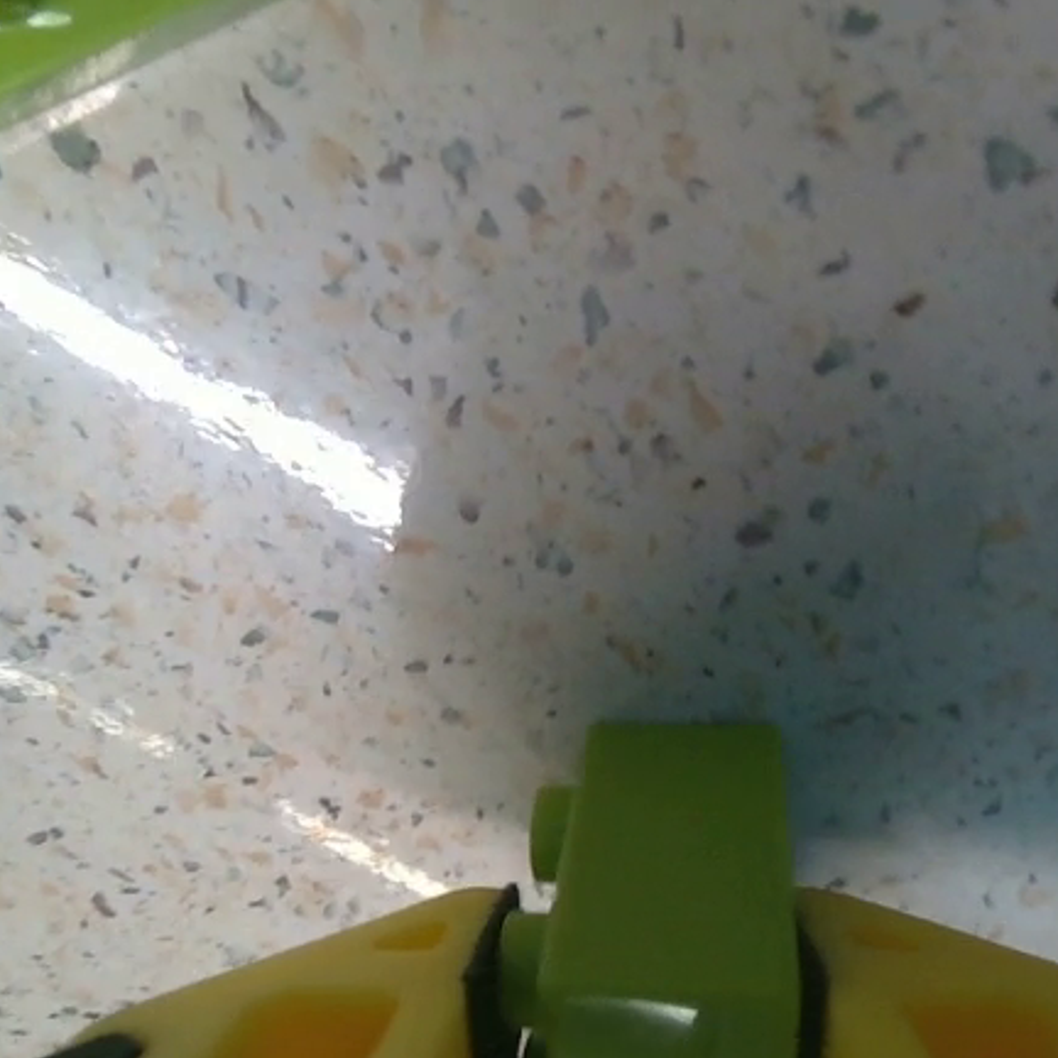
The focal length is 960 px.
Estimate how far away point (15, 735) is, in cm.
10.3
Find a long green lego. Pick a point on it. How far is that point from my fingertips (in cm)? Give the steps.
Where the fingertips would meet: pixel (642, 934), depth: about 9.3 cm
Long green lego: pixel (655, 983), depth: about 6.9 cm
Forward = object depth - fingertip depth = 6.9 - 9.3 = -2.4 cm
Right of the fingertips: about 0.1 cm
Down from the fingertips: about -0.5 cm
Total distance = sqrt(forward^2 + right^2 + down^2) = sqrt((-2.4)^2 + 0.1^2 + (-0.5)^2) = 2.5 cm
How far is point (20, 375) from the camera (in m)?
0.083
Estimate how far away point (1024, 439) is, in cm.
7.9
